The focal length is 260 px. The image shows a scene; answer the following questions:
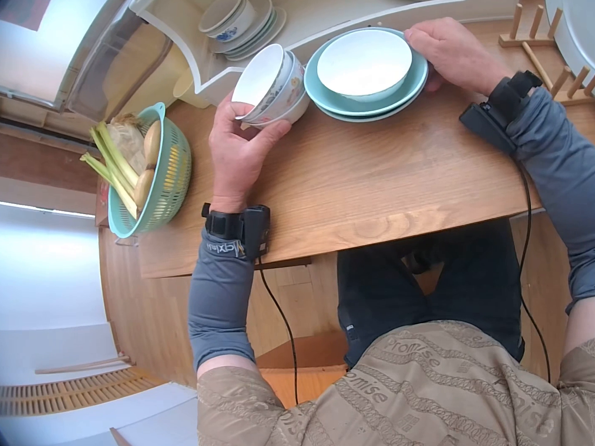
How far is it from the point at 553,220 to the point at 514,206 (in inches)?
2.15

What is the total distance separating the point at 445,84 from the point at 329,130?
0.561ft

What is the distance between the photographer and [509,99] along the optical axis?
0.526 feet

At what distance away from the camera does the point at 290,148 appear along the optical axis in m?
0.366

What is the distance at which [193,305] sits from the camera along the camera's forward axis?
1.172 feet

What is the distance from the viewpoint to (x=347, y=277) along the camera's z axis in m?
0.563

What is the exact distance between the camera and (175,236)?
498mm

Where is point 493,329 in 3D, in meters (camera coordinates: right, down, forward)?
(0.394, 0.226, 0.384)

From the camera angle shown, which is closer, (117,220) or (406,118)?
(406,118)

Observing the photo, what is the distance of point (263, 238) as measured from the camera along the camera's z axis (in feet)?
1.125

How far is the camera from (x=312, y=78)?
27.3 centimetres

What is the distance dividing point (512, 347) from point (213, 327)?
60.6 cm

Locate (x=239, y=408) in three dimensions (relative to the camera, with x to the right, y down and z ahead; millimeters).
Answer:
(-73, 206, 230)

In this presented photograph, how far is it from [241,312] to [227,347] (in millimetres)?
65

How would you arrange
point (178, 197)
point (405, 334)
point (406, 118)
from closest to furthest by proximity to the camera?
point (406, 118), point (405, 334), point (178, 197)

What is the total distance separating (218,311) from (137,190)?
257 mm

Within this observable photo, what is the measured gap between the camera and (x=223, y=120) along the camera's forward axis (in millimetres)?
303

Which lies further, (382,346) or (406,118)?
(382,346)

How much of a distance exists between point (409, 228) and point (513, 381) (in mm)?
218

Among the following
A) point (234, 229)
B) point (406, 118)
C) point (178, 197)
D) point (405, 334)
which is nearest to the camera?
point (406, 118)

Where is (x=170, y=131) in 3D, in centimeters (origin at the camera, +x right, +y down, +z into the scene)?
(-22.8, -15.7, 39.5)

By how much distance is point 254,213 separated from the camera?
330 mm
